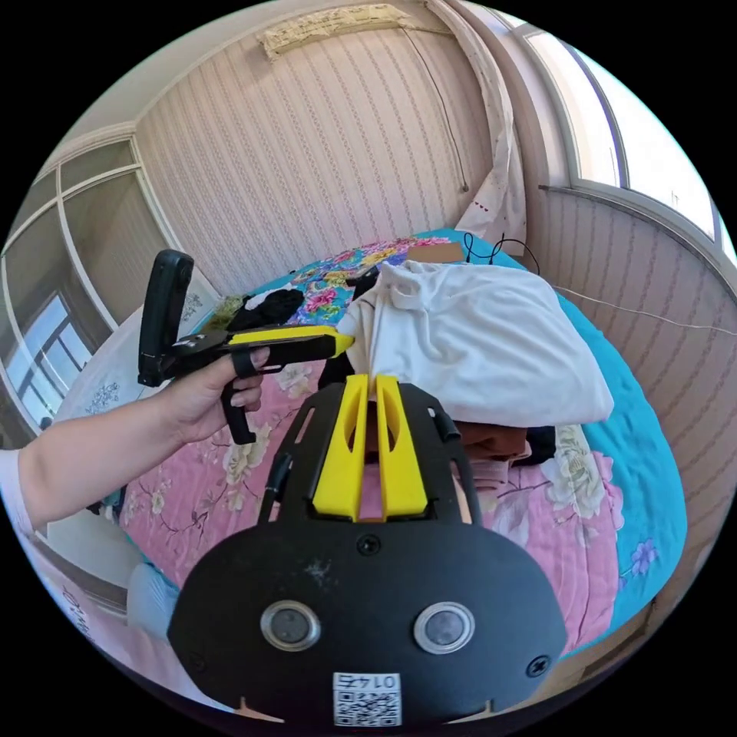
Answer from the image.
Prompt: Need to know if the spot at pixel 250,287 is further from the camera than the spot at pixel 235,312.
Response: Yes

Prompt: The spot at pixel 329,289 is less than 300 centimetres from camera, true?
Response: Yes

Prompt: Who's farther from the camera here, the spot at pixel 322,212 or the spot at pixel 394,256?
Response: spot at pixel 322,212

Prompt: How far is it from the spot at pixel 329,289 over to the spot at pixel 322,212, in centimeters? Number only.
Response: 100

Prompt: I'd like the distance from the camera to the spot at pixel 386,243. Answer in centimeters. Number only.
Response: 160

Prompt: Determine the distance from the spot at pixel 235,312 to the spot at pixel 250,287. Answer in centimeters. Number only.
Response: 87

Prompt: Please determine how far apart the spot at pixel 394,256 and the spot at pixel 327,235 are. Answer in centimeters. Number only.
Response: 84

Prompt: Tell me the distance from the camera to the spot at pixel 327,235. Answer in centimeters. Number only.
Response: 171

